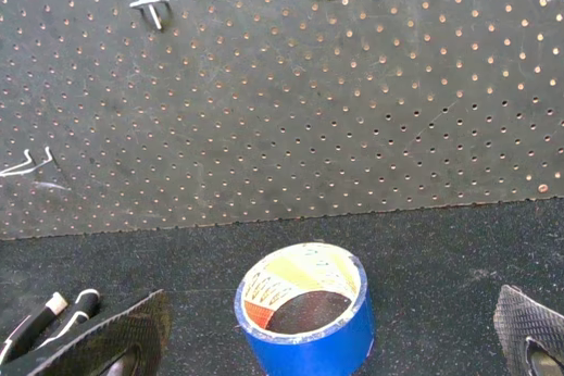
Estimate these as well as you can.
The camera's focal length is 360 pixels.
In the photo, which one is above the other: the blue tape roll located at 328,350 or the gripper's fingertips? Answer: the gripper's fingertips
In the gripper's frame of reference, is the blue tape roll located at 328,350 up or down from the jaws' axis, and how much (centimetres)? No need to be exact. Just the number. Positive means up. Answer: -12
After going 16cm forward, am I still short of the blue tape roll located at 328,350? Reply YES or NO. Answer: NO
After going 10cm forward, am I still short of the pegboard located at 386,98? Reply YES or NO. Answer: YES
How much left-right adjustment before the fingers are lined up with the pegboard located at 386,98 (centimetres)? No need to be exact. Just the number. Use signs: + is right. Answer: 4
